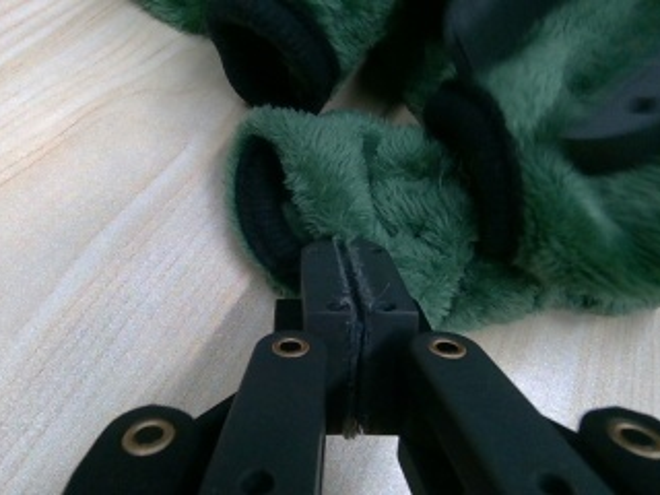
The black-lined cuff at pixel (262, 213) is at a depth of 11.0 cm.
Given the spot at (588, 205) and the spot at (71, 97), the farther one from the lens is the spot at (71, 97).
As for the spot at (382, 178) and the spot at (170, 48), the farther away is the spot at (170, 48).
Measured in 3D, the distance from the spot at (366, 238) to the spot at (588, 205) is 4.6 cm.
